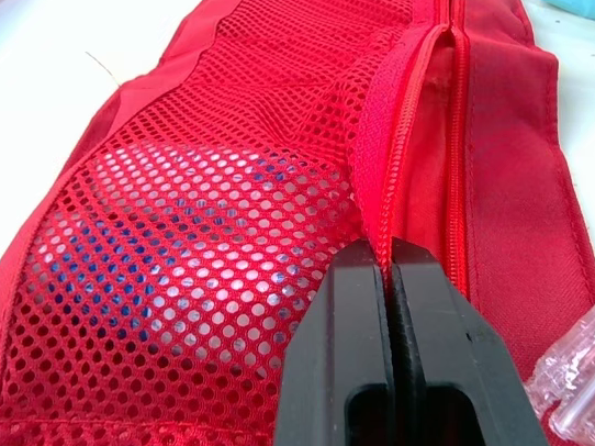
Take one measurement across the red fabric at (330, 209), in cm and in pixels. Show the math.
Physical size ~ 16.2 cm
Endpoints: (36, 209), (577, 209)
Size in pixels = 577 - 36 = 541 px
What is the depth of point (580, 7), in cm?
20.9
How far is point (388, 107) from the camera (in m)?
0.11
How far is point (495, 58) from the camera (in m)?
0.16
